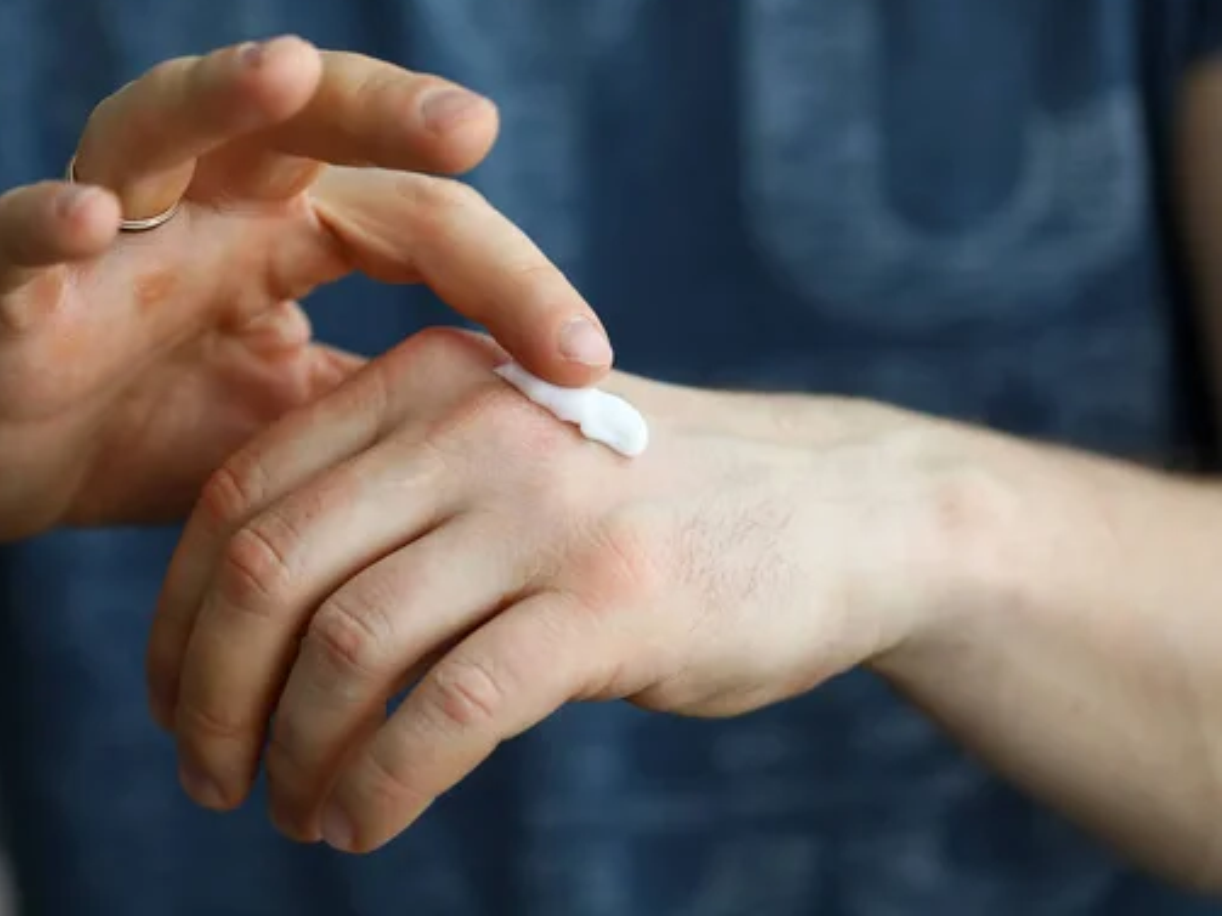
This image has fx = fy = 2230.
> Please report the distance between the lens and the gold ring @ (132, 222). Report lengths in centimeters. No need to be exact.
42
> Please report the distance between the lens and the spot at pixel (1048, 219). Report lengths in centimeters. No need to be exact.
56
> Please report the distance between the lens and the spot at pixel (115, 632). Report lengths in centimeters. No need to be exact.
60
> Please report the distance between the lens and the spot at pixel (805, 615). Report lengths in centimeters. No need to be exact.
43
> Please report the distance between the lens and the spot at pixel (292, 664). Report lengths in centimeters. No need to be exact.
42
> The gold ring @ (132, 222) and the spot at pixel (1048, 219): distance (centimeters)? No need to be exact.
25
